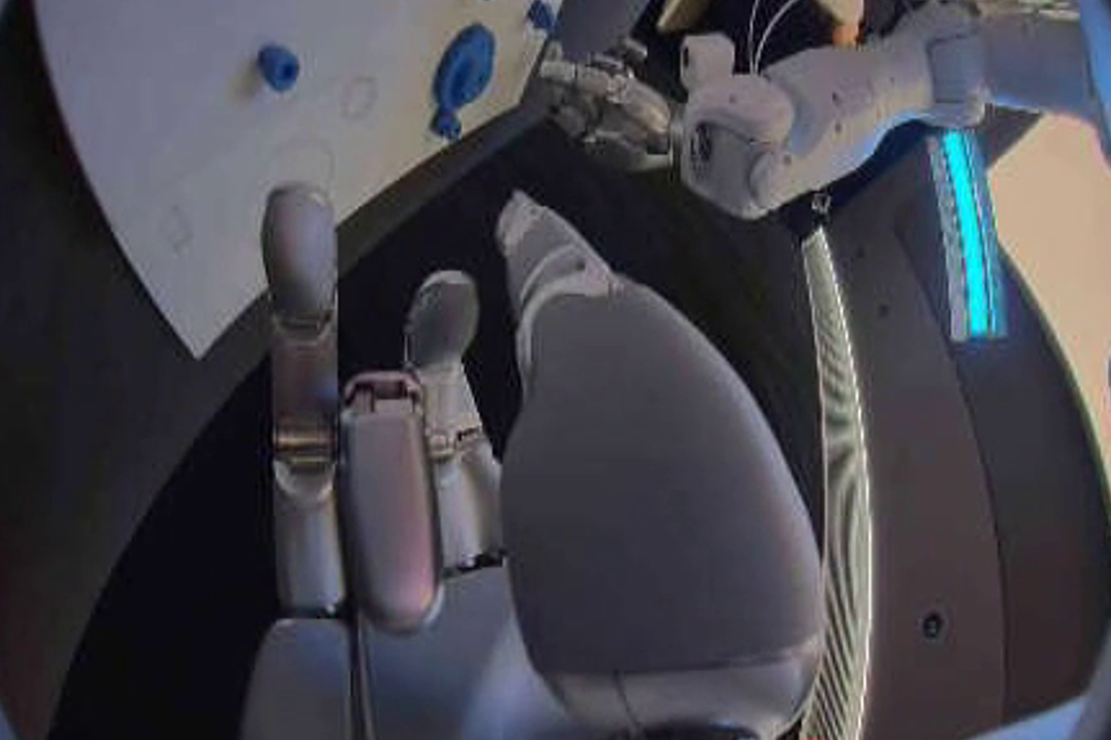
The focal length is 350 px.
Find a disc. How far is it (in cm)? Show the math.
Location: (465, 68)
Endpoints: (441, 106), (488, 35)
Span in pixels = sqrt((488 - 441)**2 + (106 - 35)**2) = 85 px
Physical span ~ 5.6 cm
Distance = focal length * physical span / span in pixels = 350 * 5.6 / 85 = 23.1 cm
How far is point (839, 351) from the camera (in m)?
1.46
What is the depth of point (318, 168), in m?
0.17
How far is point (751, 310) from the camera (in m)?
1.45
